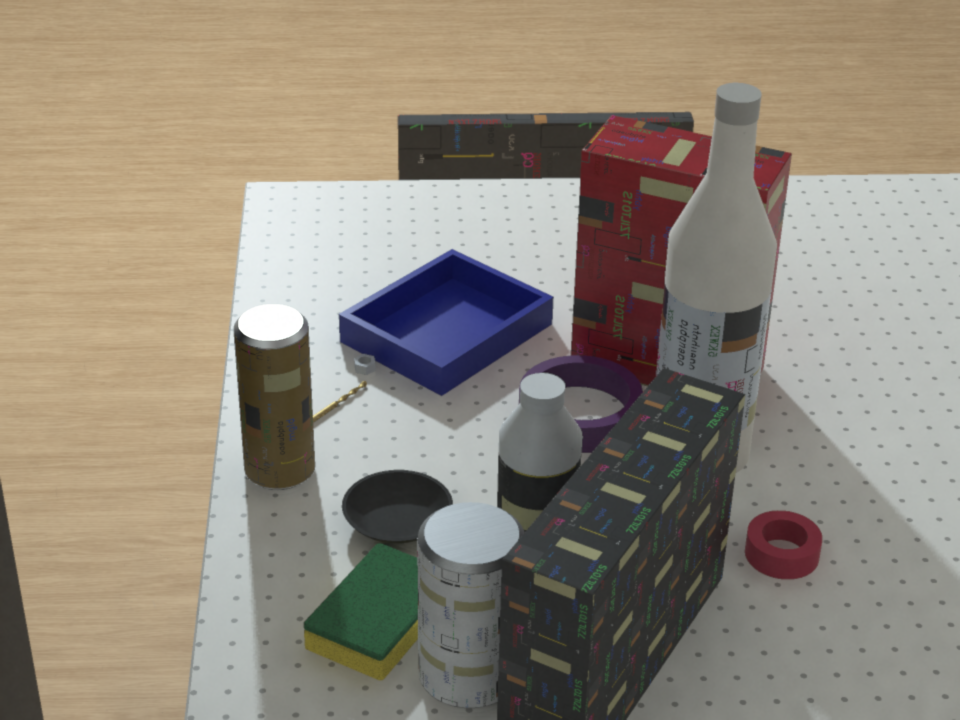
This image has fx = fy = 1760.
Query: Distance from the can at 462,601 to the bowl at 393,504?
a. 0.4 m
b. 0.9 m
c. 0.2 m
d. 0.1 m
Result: c
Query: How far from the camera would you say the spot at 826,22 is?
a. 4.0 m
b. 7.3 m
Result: a
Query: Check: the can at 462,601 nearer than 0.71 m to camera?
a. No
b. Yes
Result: a
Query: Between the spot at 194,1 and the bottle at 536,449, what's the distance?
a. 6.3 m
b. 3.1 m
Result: b
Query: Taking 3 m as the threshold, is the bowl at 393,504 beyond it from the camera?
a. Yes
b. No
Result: b
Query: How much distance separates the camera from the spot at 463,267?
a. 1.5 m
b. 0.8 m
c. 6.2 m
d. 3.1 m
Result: a
